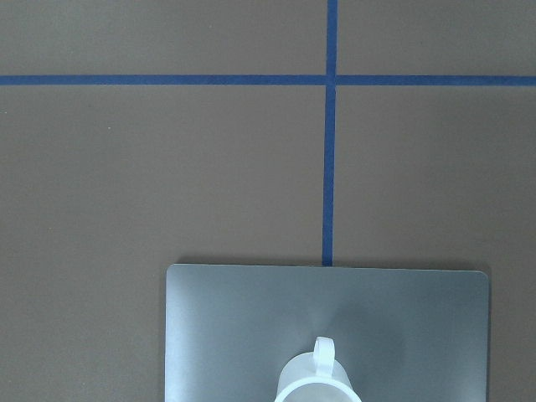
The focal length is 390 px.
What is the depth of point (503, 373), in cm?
36.8
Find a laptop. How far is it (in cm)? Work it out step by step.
Position in the image: (243, 334)
Endpoints: (165, 332), (488, 332)
Apparent span = 488 - 165 = 323 px
Physical span ≈ 30.5 cm
Depth = focal length · physical span / apparent span = 390 · 30.5 / 323 = 36.8 cm
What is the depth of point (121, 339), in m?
0.391
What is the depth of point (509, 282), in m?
0.368
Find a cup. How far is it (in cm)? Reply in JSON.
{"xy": [318, 381], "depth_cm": 30.5}
